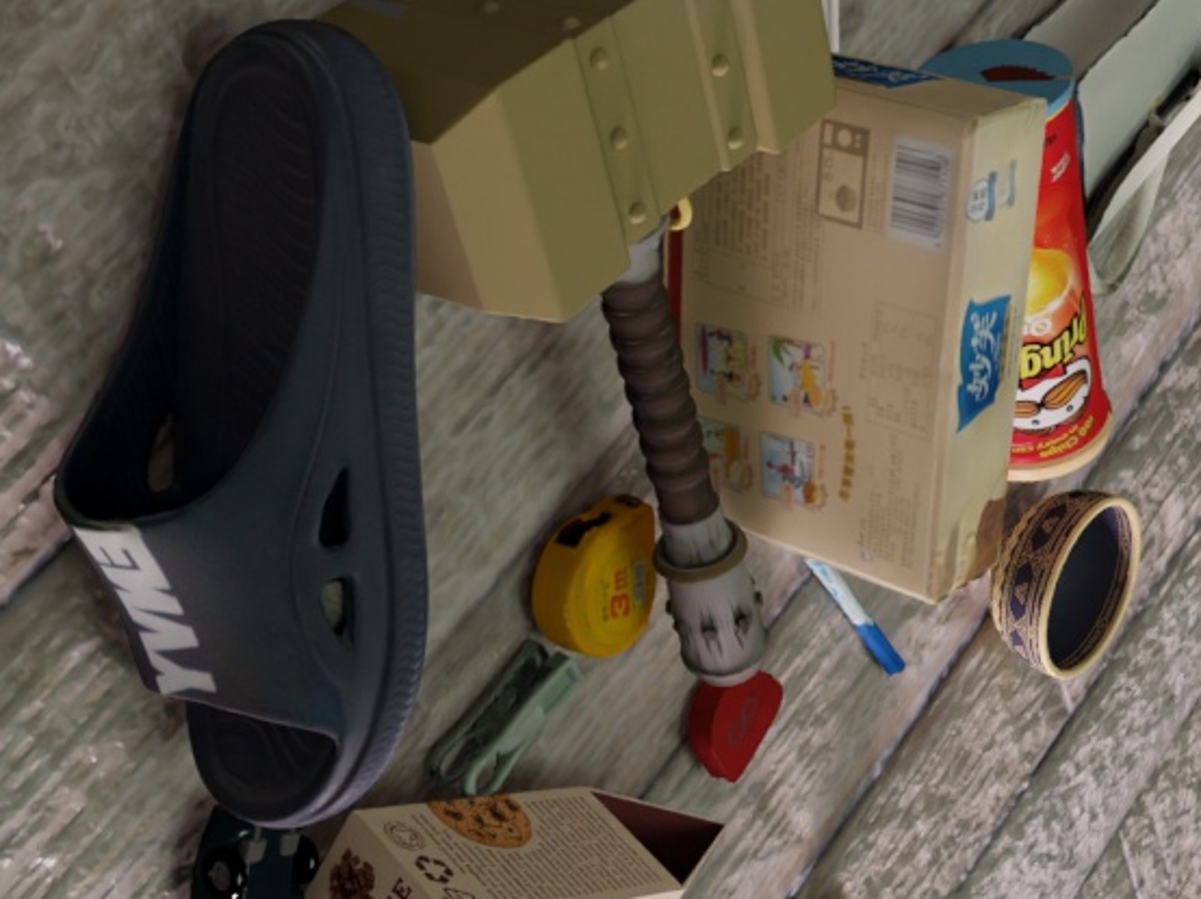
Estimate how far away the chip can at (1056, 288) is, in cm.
100.9
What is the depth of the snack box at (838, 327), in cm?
83.2
